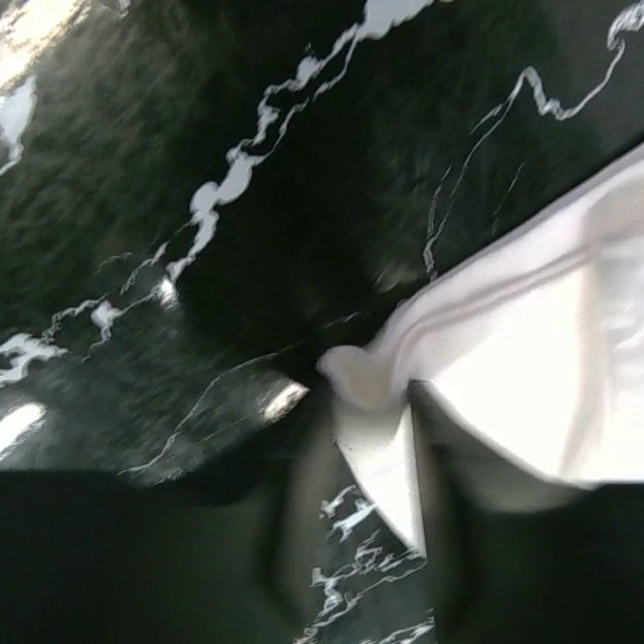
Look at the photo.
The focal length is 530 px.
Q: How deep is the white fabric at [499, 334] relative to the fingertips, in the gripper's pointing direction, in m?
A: 0.016 metres along the approach axis.
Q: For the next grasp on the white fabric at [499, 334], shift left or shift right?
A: The white fabric at [499, 334]? right.
